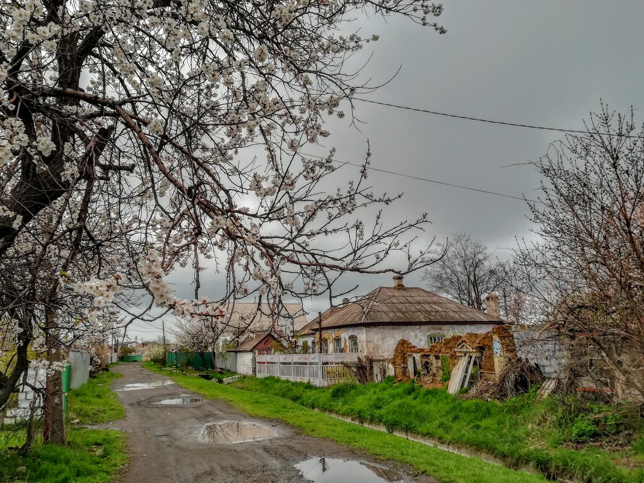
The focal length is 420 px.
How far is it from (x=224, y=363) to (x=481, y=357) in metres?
28.3

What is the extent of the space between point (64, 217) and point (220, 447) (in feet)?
21.2

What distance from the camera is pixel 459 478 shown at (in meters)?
6.79

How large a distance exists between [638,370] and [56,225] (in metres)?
8.29

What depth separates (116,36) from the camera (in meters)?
3.94

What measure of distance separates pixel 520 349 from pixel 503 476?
4163 mm

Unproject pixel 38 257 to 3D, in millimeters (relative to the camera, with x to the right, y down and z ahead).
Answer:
(-2259, 130, 3383)

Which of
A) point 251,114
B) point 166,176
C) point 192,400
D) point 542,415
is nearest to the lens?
point 166,176

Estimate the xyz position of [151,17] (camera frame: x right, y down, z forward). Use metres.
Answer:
(-1.69, -2.21, 4.20)

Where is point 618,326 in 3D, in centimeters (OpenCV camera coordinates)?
(478, 137, 686)

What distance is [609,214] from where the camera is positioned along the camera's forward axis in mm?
6539

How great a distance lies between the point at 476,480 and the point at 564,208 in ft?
15.3

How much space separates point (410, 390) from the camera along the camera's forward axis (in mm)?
13258

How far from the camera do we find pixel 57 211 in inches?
153

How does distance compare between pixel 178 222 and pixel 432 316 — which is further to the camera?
pixel 432 316

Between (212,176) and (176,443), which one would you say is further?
(176,443)

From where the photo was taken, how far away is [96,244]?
329cm

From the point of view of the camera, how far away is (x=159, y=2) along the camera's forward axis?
15.5ft

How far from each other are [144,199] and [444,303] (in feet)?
66.3

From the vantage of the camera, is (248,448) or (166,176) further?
(248,448)

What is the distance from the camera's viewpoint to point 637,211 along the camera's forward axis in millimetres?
6648

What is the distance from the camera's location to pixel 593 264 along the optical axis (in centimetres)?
719

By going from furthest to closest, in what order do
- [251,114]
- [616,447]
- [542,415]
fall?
[542,415]
[616,447]
[251,114]
